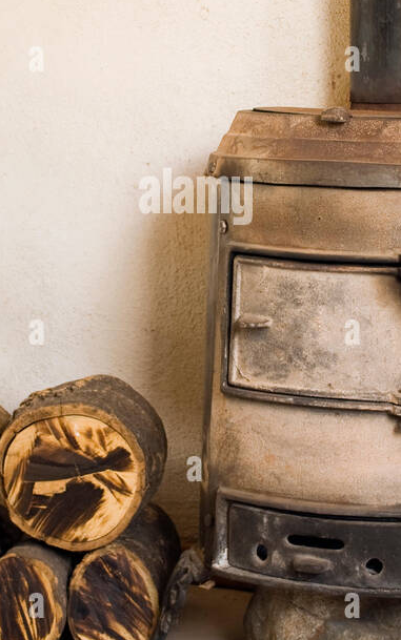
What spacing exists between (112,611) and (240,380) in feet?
1.81

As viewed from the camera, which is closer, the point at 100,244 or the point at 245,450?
the point at 245,450

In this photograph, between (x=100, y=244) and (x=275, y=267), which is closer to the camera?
(x=275, y=267)

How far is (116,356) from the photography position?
3.33 m

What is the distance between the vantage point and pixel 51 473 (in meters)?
2.83

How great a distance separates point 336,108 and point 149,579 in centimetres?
95

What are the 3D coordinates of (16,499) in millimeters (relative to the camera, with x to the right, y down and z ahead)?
(-346, 337, 2837)

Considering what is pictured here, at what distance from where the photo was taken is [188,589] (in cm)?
298

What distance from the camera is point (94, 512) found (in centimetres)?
282

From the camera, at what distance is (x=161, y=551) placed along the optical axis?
2948mm

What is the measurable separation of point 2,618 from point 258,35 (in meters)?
1.28

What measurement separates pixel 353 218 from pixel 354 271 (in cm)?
9

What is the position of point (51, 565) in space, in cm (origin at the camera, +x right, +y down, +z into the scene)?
(-28, 46, 283)

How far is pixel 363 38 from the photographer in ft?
9.02

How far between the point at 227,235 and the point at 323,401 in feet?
1.15

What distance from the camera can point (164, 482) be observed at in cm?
334

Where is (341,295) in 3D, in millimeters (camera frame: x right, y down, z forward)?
(236, -41, 2517)

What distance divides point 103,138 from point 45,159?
0.15 metres

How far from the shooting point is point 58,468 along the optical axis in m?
2.83

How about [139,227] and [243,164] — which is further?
[139,227]

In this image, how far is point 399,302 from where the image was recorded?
2.51 meters
